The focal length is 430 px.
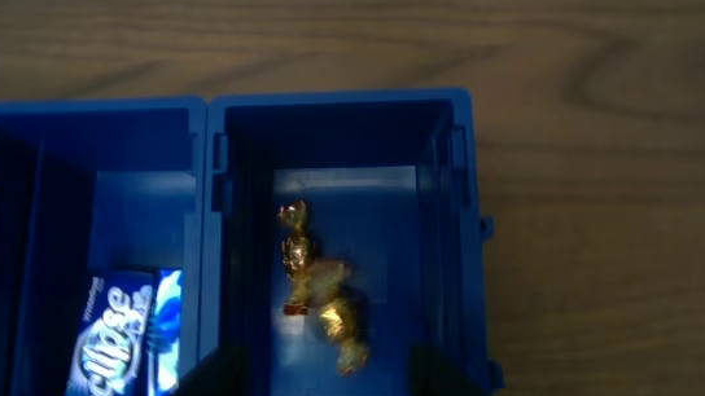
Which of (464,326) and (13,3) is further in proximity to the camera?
(13,3)

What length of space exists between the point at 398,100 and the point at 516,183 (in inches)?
4.39

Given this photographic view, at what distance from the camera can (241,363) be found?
3.10 inches

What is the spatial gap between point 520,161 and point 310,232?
0.124m

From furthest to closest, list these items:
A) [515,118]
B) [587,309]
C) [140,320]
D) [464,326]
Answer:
1. [515,118]
2. [587,309]
3. [140,320]
4. [464,326]

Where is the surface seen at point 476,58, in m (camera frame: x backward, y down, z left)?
(-0.256, -0.082, -0.073)

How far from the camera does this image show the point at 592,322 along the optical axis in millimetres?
226

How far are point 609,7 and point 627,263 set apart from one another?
0.504ft

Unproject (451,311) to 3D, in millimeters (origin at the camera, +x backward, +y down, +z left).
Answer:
(-161, 43, -37)

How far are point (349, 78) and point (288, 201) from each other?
82 mm

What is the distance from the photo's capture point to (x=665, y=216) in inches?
9.39

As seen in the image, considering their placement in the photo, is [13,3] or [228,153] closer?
[228,153]

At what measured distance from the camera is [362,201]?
23.4 cm

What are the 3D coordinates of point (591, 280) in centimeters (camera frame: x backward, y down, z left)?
(-23.1, 4.4, -12.8)

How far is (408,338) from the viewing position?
0.721 feet

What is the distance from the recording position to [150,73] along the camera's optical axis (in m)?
0.252

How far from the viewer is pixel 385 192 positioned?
0.236 m

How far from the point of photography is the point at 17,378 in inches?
6.69

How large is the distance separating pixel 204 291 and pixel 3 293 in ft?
0.313

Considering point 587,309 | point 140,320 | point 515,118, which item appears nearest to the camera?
point 140,320

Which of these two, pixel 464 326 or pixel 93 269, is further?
pixel 93 269

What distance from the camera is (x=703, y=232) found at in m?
0.237

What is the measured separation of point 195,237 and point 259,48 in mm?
148
